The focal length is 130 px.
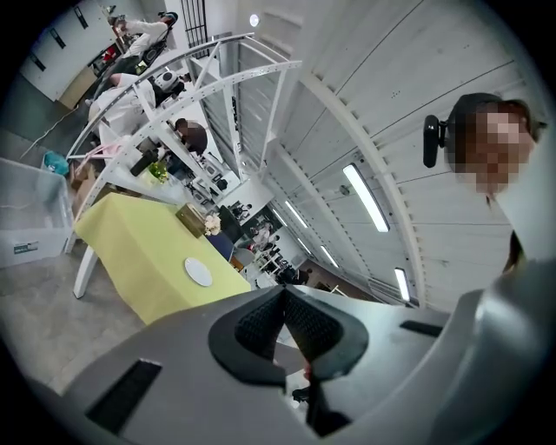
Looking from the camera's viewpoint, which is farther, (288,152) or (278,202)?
(278,202)

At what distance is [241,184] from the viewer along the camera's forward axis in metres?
2.386

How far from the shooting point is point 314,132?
2.085 metres

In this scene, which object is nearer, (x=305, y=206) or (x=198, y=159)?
(x=198, y=159)

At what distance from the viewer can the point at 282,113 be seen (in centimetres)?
192.1

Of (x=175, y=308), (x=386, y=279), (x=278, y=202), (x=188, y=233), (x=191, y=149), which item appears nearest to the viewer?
(x=175, y=308)

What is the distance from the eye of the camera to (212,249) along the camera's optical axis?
33.46 inches

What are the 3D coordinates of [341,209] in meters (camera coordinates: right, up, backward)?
(1.504, 0.292, -3.074)

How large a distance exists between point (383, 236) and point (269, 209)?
11.703 feet

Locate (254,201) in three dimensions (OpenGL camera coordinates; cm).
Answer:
(-101.0, 76.8, -481.9)

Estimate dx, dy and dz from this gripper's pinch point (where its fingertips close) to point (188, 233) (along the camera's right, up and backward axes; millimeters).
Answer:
(-566, -17, -581)

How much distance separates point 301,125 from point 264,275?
398.5 cm

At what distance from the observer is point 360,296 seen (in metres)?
3.755

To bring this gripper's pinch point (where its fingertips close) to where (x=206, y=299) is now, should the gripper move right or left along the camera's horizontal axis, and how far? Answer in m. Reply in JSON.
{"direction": "left", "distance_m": 0.296}

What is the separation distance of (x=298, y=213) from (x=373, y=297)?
402.2 centimetres

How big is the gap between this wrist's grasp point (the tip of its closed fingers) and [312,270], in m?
4.907

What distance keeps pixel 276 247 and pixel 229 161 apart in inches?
137.76

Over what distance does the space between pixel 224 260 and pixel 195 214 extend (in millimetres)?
391

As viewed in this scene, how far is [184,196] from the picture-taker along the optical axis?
57.94 inches

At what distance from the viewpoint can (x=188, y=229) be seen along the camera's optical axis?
0.722 meters

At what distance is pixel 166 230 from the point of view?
498 mm

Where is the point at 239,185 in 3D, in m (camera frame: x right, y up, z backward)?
(-0.793, 0.688, -2.384)

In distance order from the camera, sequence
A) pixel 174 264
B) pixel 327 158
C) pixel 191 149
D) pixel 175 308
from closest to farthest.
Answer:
pixel 175 308, pixel 174 264, pixel 191 149, pixel 327 158

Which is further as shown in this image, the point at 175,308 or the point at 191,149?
the point at 191,149

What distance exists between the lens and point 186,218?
2.315 ft

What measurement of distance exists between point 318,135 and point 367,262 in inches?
147.60

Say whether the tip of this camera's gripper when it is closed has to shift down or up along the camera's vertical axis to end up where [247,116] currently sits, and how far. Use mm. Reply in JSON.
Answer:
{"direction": "up", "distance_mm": 1399}
